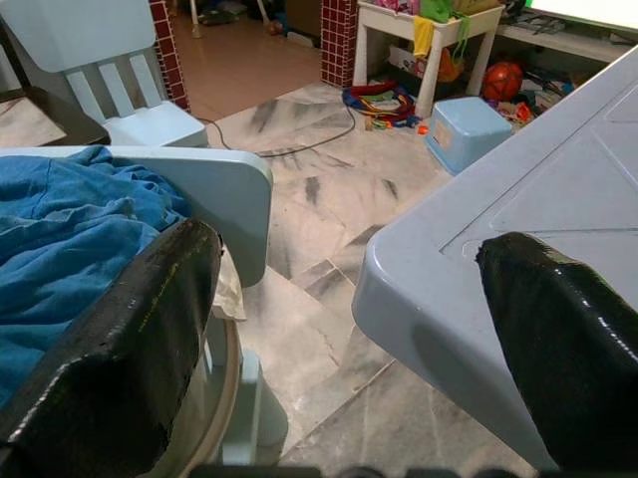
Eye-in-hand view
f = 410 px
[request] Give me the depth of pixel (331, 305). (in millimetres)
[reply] 1104 millimetres
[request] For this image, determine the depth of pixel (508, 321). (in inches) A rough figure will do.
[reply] 3 inches
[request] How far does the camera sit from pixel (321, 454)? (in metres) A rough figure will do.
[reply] 0.84 metres
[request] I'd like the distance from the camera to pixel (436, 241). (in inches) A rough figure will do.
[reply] 7 inches
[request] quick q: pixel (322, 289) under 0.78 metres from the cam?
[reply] no
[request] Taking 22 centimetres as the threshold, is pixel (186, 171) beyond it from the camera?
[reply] yes
